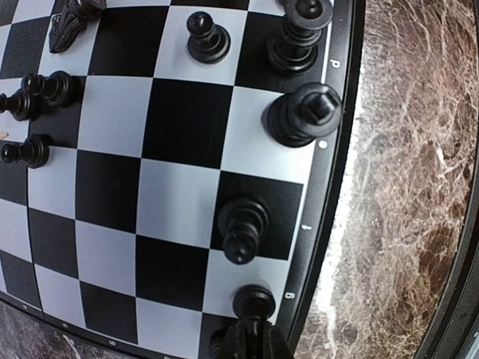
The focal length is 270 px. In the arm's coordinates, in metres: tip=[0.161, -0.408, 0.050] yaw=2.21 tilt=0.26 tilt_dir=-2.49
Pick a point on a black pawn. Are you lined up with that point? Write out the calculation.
Black pawn: at (210, 39)
Going straight down, the gripper lands at: (254, 337)
Gap right in the picture ≈ -0.013 m
Gap up in the picture ≈ 0.105 m
Picture right, in the arm's axes = (cos(yaw), sin(yaw)) = (cos(2.21), sin(2.21)) = (-0.597, 0.803)
Picture up, in the arm's axes = (-sin(yaw), cos(yaw)) = (-0.803, -0.597)
Move = gap right × picture right + gap up × picture up = -0.013 × (-0.597, 0.803) + 0.105 × (-0.803, -0.597) = (-0.077, -0.073) m
Goal = tip + move = (0.161, -0.408) + (-0.077, -0.073) = (0.084, -0.481) m
Length of the move = √((-0.077)² + (-0.073)²) = 0.106 m
Lined up (within 0.02 m)? 0.106 ≥ 0.02, so no
